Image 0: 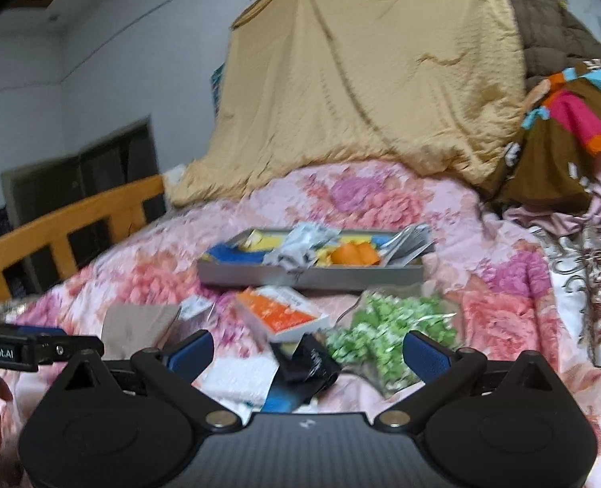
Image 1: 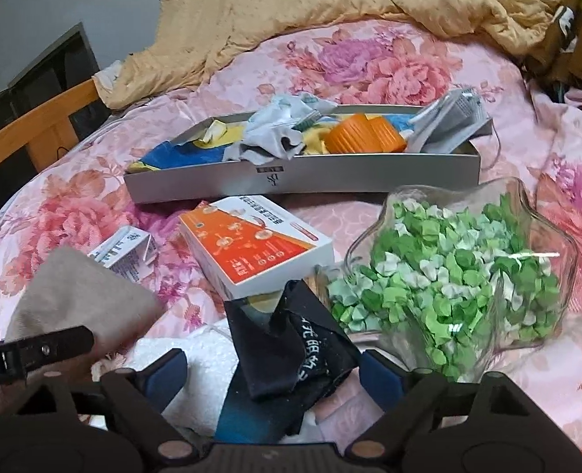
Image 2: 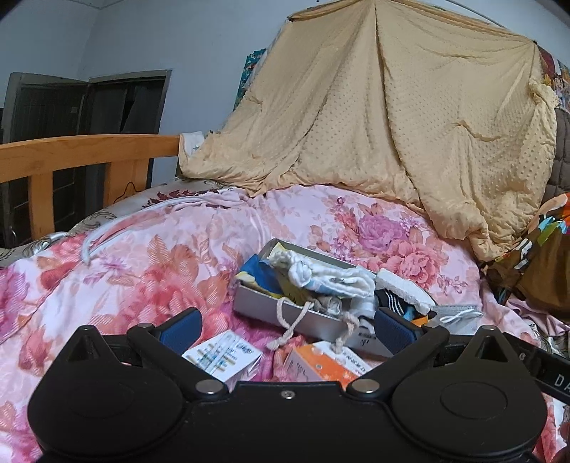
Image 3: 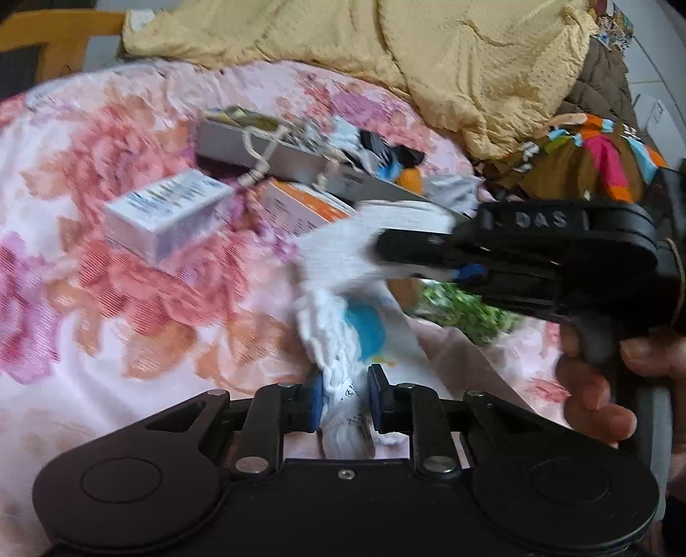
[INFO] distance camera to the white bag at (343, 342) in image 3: 0.152 metres
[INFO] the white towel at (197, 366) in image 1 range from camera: 0.159 metres
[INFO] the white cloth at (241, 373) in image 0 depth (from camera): 0.265 metres
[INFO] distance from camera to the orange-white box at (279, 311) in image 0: 0.364 metres
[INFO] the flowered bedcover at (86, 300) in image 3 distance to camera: 0.129 metres
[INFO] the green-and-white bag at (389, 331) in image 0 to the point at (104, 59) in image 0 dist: 2.370 metres
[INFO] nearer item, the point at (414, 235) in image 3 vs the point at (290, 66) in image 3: the point at (414, 235) in image 3
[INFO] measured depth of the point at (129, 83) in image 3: 0.236 metres
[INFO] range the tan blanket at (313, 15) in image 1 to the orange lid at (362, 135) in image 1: 0.486 metres
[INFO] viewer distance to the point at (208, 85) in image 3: 0.412 metres
